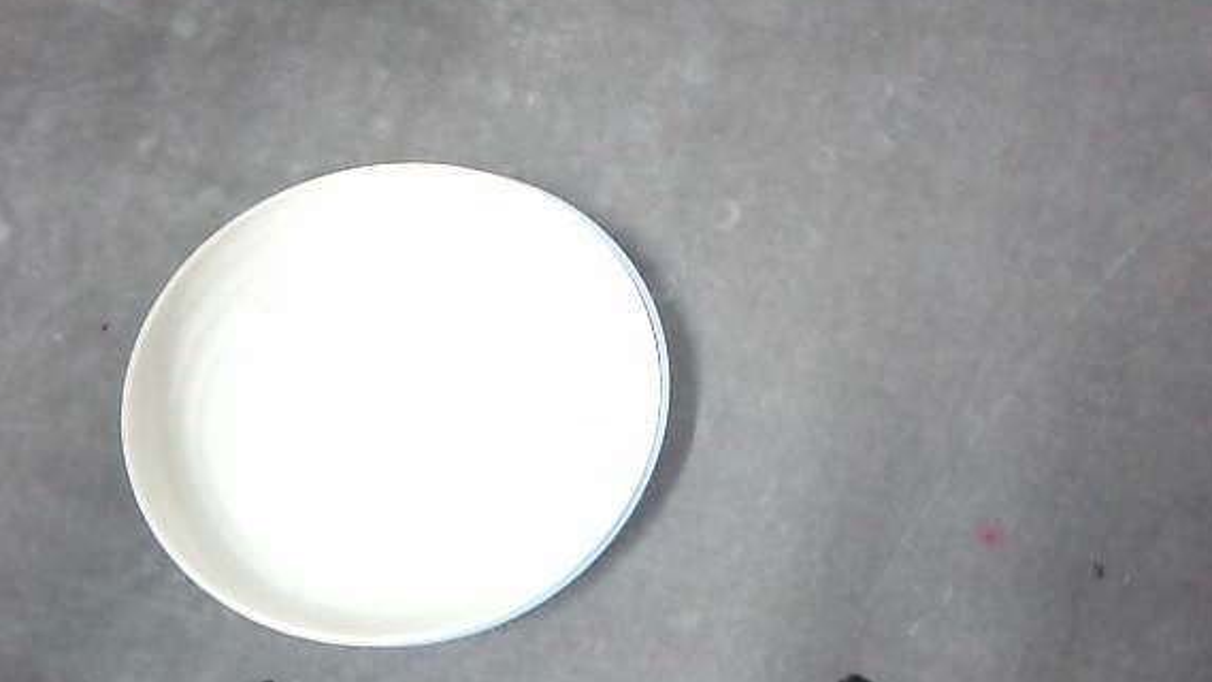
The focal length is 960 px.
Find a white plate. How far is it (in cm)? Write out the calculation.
Location: (395, 397)
Edge pixels: (124, 404), (665, 404)
Size in the image = 665 - 124 = 541 px
Actual size ~ 21.1 cm
Distance from the camera = focal length * actual size / size in the image = 960 * 21.1 / 541 = 37.4 cm
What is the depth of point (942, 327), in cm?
38.3
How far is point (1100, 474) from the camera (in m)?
0.356
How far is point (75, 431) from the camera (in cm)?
40.9
